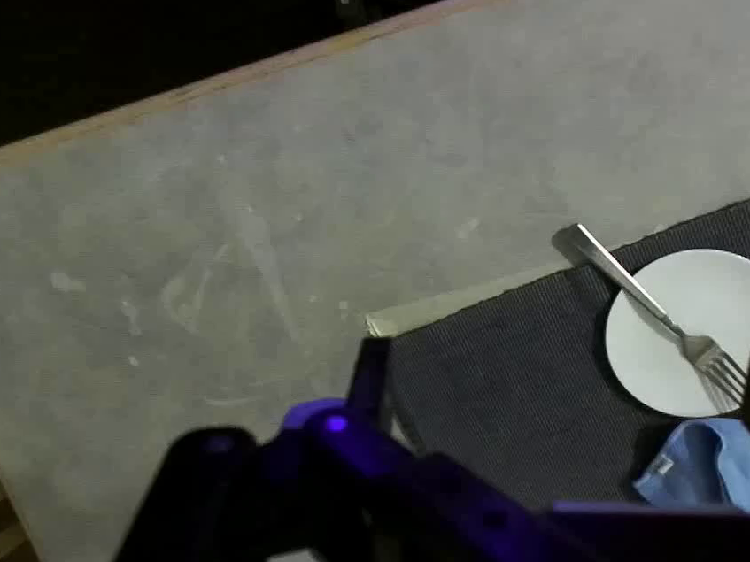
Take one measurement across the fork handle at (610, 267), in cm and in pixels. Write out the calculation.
Physical span ≈ 12.6 cm
Edge pixels: (570, 227), (681, 337)
Span in pixels = √((681 - 570)² + (337 - 227)²) = 156 px
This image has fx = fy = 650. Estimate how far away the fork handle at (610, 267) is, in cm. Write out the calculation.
Distance = focal length × physical span / span in pixels = 650 × 12.6 / 156 = 52.5 cm
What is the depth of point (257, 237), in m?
0.57
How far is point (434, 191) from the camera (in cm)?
53.5
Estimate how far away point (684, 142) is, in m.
0.49
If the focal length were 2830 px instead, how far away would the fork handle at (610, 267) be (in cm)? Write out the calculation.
Distance = focal length × physical span / span in pixels = 2830 × 12.6 / 156 = 228.6 cm
